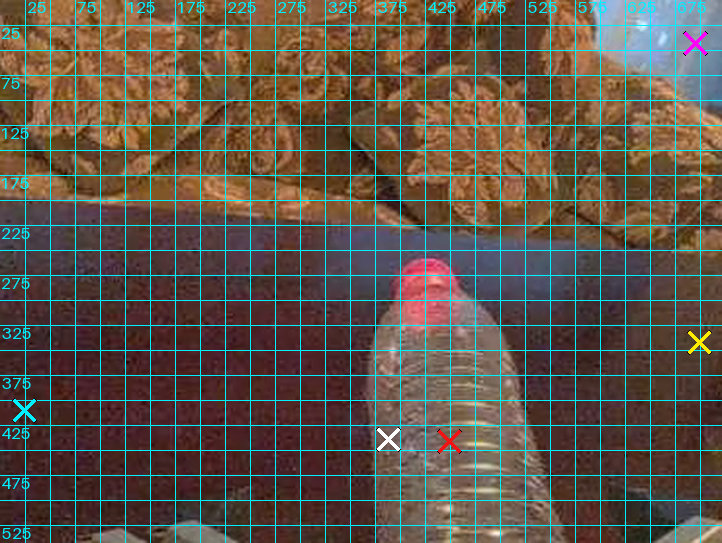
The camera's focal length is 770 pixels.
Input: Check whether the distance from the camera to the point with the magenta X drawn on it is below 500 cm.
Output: yes
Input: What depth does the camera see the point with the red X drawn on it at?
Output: 25.5 cm
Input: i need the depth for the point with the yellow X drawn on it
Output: 50.5 cm
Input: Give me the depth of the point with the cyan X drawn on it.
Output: 30.3 cm
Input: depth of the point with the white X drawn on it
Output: 27.0 cm
